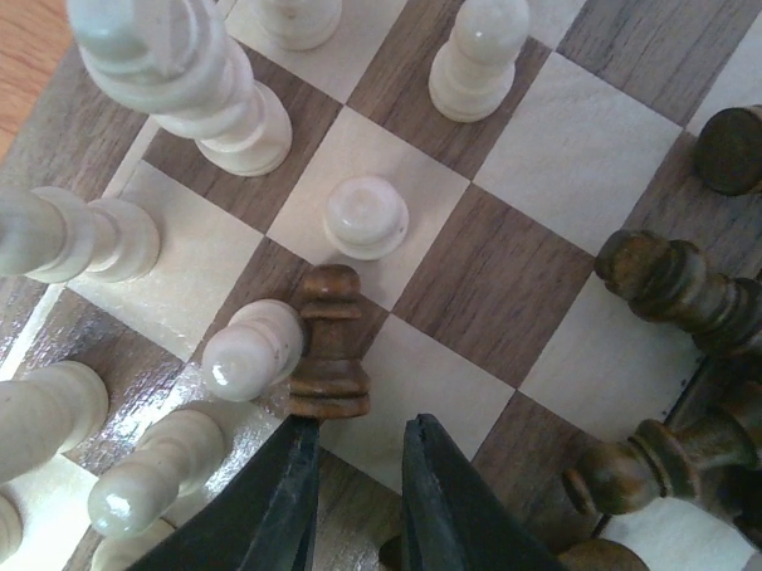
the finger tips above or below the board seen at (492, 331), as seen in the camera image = Below.
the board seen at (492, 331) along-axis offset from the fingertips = 0.01 m.
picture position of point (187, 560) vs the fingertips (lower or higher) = Lower.
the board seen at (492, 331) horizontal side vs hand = Right.
